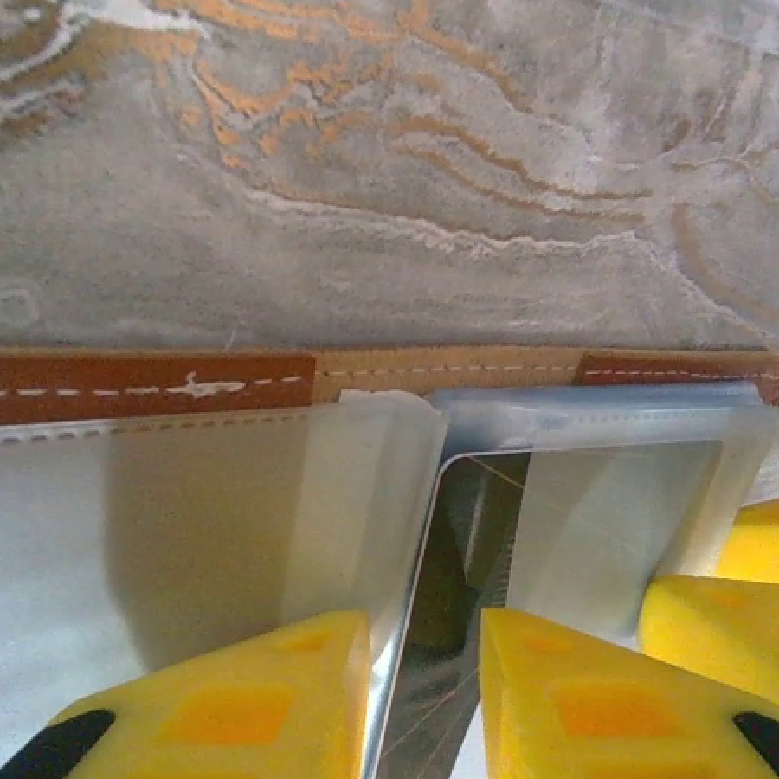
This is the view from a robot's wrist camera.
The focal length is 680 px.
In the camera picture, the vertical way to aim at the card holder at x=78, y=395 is up.
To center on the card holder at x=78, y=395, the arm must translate left.
